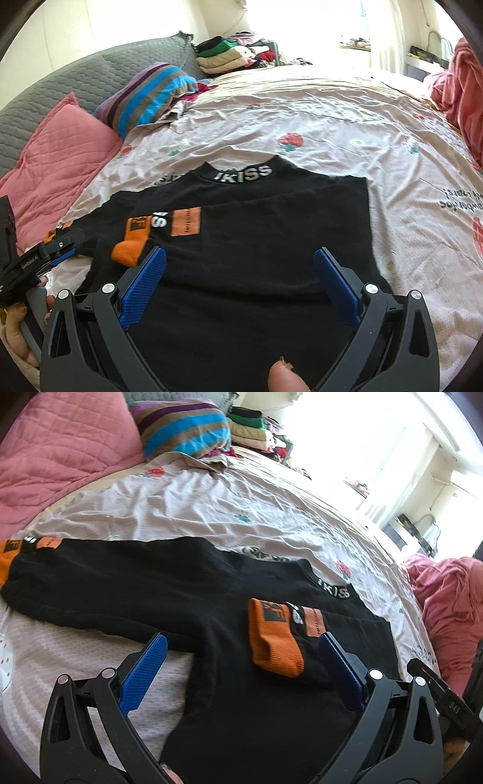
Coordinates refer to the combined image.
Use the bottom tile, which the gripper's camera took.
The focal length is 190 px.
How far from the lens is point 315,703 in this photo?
15.9 cm

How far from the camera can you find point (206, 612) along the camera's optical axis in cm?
17.8

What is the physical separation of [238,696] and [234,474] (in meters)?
0.648

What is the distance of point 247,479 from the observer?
0.582m

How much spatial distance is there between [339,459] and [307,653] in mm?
3047

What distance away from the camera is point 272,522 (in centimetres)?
42.6

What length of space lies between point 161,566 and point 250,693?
0.543 feet

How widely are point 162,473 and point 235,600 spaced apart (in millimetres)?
409

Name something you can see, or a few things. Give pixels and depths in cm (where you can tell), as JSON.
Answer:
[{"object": "pink pillow", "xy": [60, 443]}, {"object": "orange cuff", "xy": [7, 555]}, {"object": "striped pillow", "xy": [184, 431], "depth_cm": 44.7}]

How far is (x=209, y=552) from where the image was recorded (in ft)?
0.765

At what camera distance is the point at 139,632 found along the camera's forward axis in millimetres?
139

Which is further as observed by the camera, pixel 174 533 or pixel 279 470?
pixel 279 470

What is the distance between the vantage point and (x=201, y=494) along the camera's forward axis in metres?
0.376

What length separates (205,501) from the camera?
14.23 inches

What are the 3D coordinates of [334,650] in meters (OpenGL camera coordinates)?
(0.048, -0.034, -0.084)

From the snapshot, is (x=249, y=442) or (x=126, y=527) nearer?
(x=126, y=527)

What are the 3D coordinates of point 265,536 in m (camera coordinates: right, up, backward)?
(0.049, 0.098, -0.363)
